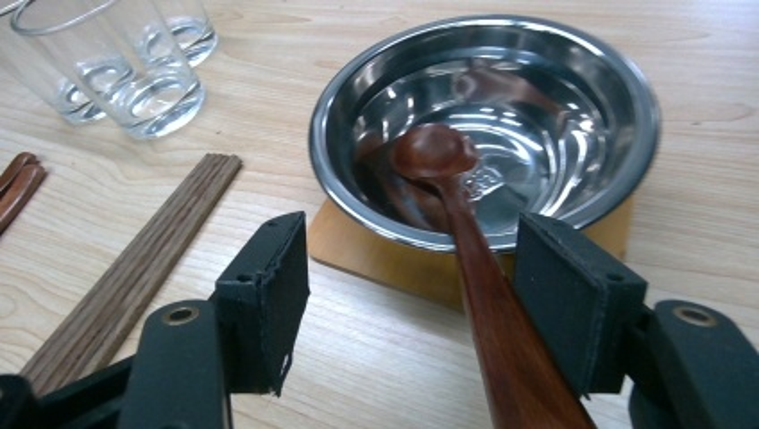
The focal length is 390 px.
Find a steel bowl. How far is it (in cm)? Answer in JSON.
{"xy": [509, 77], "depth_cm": 19.6}
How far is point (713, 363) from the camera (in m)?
0.053
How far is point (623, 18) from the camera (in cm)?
25.1
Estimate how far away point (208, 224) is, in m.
0.217
